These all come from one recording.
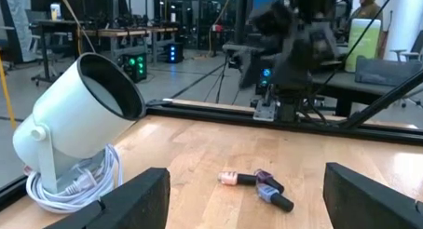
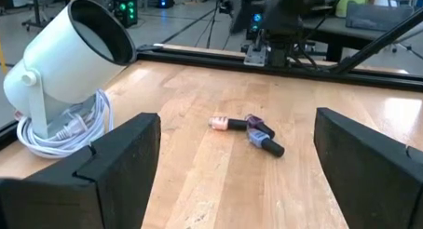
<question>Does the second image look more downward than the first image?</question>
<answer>yes</answer>
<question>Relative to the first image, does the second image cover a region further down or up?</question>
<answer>down</answer>
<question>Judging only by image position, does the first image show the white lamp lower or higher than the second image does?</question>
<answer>lower</answer>
